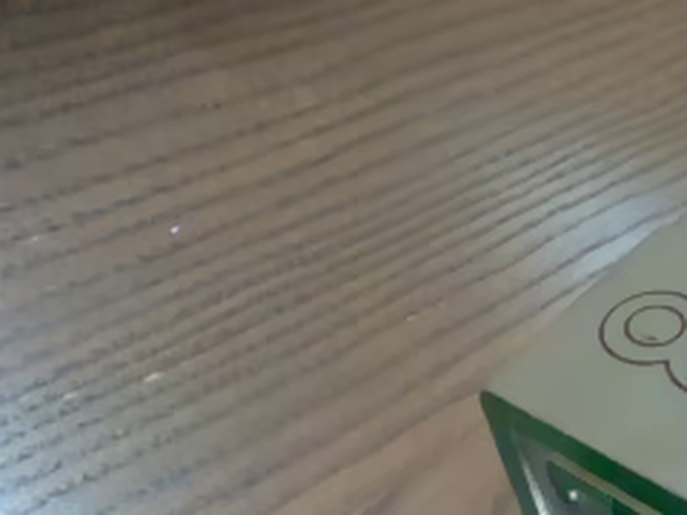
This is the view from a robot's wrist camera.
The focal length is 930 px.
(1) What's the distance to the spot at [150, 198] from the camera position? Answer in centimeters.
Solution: 15.3
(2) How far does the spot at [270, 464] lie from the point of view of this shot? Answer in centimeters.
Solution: 18.5
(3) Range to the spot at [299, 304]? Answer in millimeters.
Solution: 180
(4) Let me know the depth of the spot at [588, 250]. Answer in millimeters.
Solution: 241
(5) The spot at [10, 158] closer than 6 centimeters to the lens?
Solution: No
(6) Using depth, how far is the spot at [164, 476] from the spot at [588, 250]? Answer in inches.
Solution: 4.9
